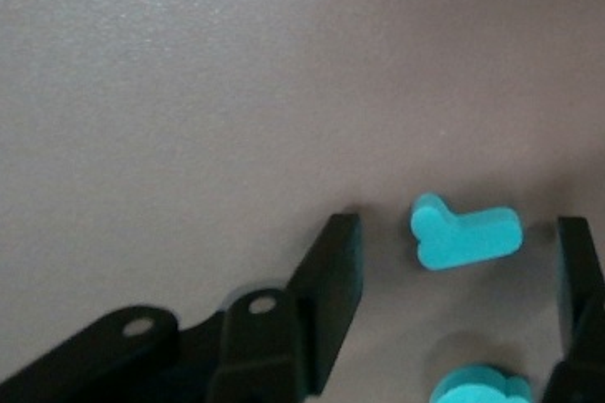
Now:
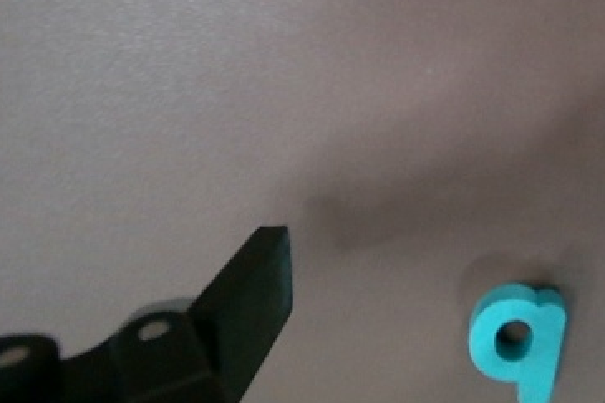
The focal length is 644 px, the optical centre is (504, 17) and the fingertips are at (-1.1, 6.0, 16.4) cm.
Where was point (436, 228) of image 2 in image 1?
[416, 293]
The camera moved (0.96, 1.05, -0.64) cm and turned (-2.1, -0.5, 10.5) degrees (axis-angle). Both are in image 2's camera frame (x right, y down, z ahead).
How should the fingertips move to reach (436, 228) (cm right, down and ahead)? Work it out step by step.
In image 1: (416, 293)
Lens distortion: small
With the camera's turn undone = (416, 293) rotated by (2.1, 0.5, -10.5) degrees = (472, 276)
Shift in y = 276 - 228 = 48 px
Pixels from centre = 276 - 17 = 259 px
Depth = (focal length × move down - pixels from centre × move ahead) / shift = (644 × 1.05 - 259 × (-0.64)) / 48 = (676.2 - (-165.76)) / 48 = 841.96 / 48 = 17.5 cm
Right of the camera = (x - centre x) × depth / focal length = (436 - 504) × 17.5 / 644 = -1.8 cm
Down from the camera = (y - centre y) × depth / focal length = (228 - 17) × 17.5 / 644 = 5.7 cm
Offset = (right, down, depth) - fingertips = (-1.8, 5.7, 17.5) - (-1.1, 6.0, 16.4) = (-0.7, -0.3, 1.1) cm
Between the fingers? maybe
